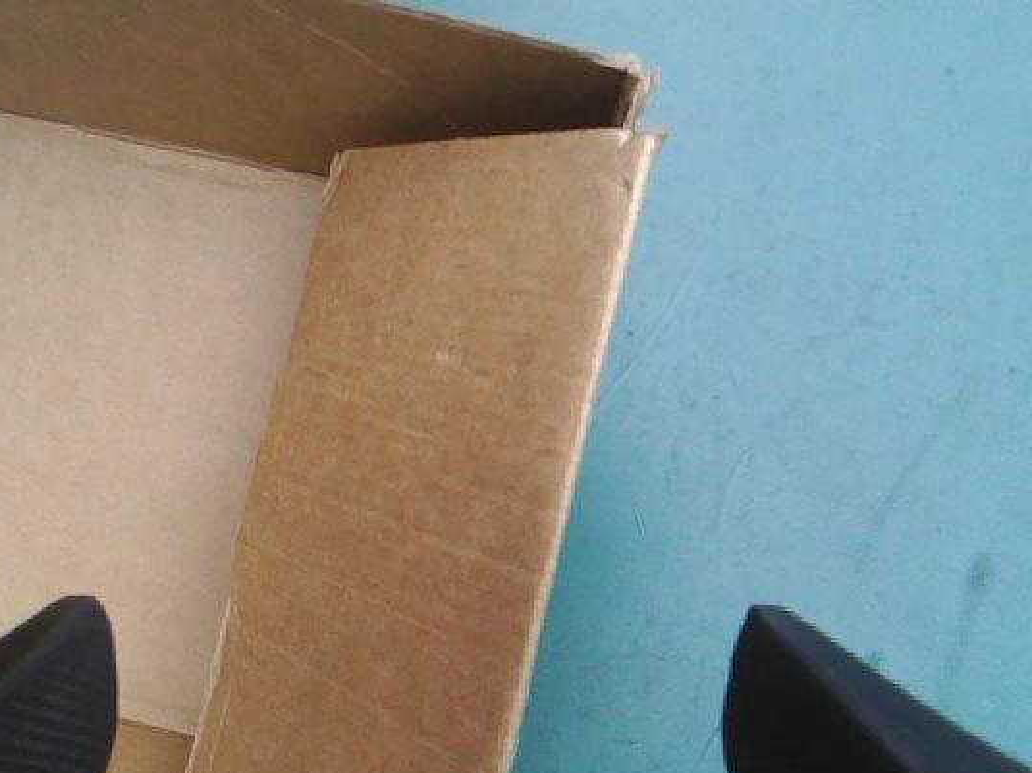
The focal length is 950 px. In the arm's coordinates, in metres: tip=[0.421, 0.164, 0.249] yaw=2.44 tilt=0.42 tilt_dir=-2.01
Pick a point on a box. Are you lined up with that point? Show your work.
Box: pixel (70, 384)
Going straight down, the gripper lands at: (478, 550)
Offset right in the picture ≈ -0.127 m
Offset up in the picture ≈ 0.048 m
Picture right, in the arm's axes = (cos(yaw), sin(yaw)) = (cos(2.44), sin(2.44)) = (-0.764, 0.645)
Picture up, in the arm's axes = (-sin(yaw), cos(yaw)) = (-0.645, -0.764)
Move = offset right × picture right + offset up × picture up = -0.127 × (-0.764, 0.645) + 0.048 × (-0.645, -0.764) = (0.066, -0.119) m
New position = tip + move = (0.421, 0.164) + (0.066, -0.119) = (0.487, 0.045) m
Distance to move = √(0.066² + (-0.119)²) = 0.136 m
Lined up (within 0.02 m)? 0.136 ≥ 0.02, so no
